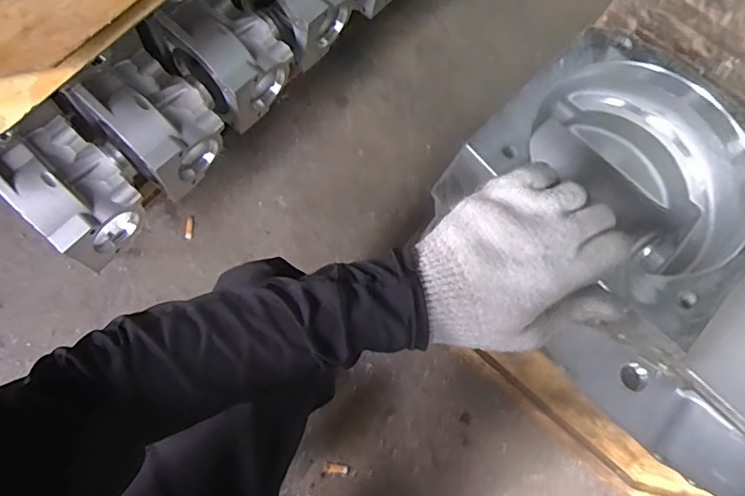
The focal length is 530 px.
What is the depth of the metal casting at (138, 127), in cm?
79.5
